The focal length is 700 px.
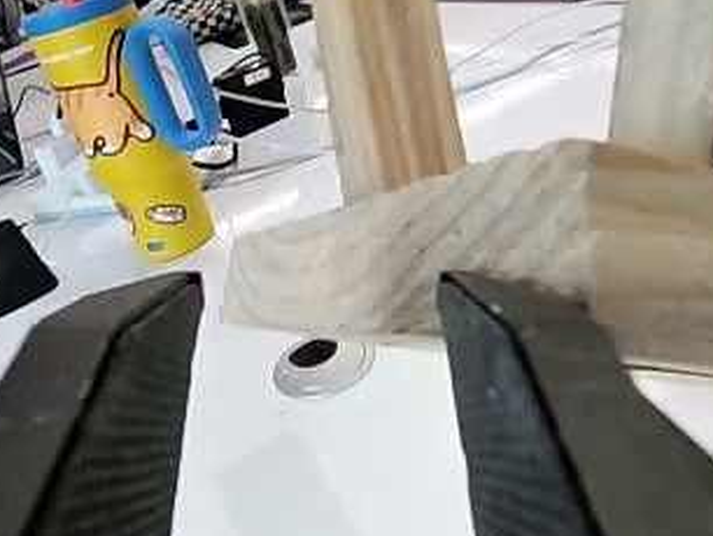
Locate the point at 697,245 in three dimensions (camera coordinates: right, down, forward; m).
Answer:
(0.040, -0.003, 0.087)

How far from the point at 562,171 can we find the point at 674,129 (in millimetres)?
20

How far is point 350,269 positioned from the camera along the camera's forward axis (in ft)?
0.411

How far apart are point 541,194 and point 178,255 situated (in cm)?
49.9

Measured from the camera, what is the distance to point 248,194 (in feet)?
2.076

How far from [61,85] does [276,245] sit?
43.9 cm

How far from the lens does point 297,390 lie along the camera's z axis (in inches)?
14.41

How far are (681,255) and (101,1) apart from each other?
1.620 feet

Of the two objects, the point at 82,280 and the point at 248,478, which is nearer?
the point at 248,478

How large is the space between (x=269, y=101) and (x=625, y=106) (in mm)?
795

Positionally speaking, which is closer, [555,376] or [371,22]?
[555,376]

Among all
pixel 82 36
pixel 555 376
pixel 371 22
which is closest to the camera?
pixel 555 376

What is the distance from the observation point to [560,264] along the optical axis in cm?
8.7

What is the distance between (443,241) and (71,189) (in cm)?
67.3

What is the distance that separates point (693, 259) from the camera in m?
0.087

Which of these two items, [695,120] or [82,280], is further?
[82,280]

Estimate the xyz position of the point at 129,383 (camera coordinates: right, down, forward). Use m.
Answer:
(-0.023, 0.012, 0.071)

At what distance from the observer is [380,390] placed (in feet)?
1.157

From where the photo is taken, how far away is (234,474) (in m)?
0.328

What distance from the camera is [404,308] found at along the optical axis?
113mm

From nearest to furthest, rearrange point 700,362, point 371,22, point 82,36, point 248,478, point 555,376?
point 555,376 < point 700,362 < point 371,22 < point 248,478 < point 82,36

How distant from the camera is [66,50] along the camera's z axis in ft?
1.620

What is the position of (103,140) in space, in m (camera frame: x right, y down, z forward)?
(-0.195, -0.098, 0.528)
